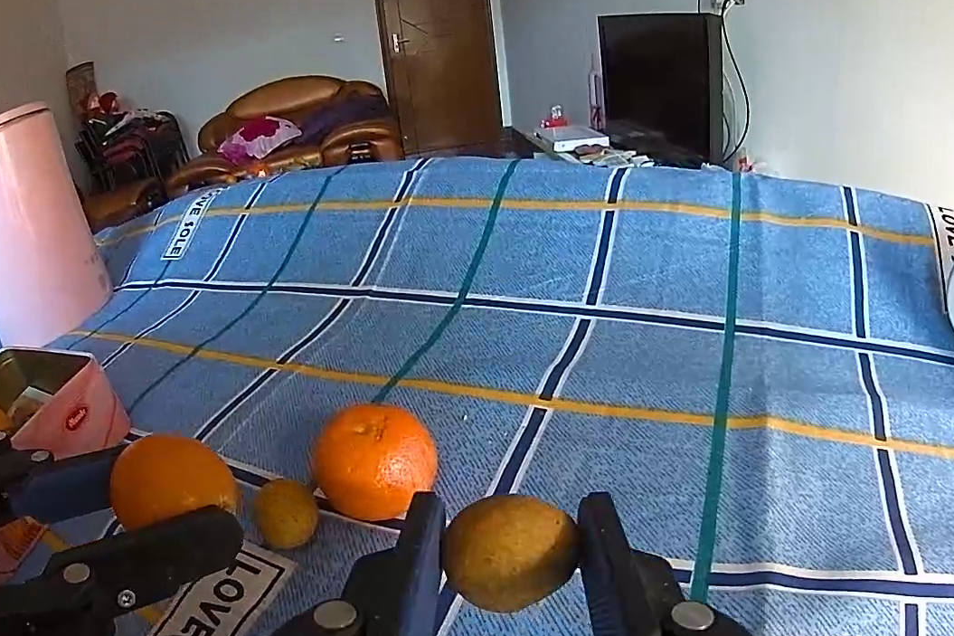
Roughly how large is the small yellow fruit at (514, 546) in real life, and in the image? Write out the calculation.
Real size ~ 2.7 cm
Endpoints: (454, 585), (565, 514)
Size in the image = sqrt((565 - 454)**2 + (585 - 514)**2) = 132 px
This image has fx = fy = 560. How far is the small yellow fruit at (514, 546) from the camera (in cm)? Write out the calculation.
Distance from the camera = focal length * real size / size in the image = 560 * 2.7 / 132 = 11.5 cm
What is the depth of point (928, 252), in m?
0.264
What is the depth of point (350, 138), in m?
3.055
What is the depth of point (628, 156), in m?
1.777
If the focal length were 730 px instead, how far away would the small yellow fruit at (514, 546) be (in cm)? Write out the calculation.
Distance from the camera = focal length * real size / size in the image = 730 * 2.7 / 132 = 14.9 cm
